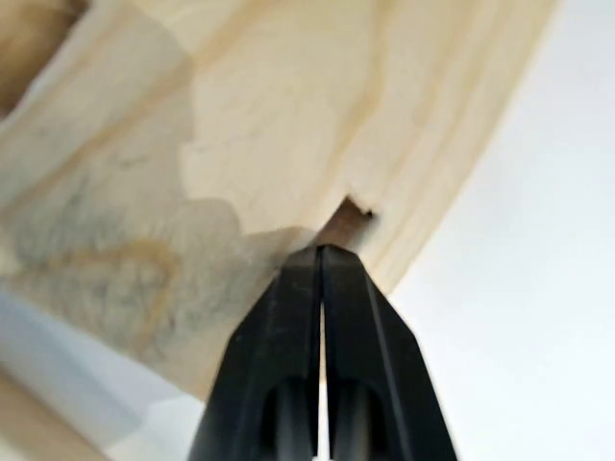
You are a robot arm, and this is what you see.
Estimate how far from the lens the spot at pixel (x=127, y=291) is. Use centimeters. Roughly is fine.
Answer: 8 centimetres
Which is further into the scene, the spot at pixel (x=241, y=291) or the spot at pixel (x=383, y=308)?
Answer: the spot at pixel (x=241, y=291)
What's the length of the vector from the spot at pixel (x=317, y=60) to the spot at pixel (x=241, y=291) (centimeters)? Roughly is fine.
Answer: 8 centimetres
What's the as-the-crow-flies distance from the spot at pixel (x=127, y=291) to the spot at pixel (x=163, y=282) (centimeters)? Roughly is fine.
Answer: 1 centimetre
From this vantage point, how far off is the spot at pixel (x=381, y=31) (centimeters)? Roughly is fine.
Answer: 10 centimetres
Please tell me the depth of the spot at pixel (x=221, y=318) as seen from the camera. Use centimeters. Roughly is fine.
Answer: 9 centimetres
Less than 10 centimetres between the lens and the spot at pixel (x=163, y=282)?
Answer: yes
